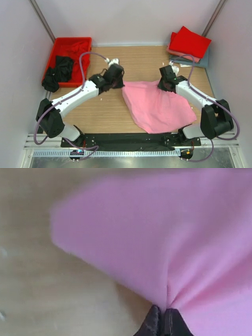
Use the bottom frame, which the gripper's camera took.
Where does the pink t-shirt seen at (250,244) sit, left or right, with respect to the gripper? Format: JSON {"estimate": "right"}
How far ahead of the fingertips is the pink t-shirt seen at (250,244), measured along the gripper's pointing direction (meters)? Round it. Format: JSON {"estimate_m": 0.12}
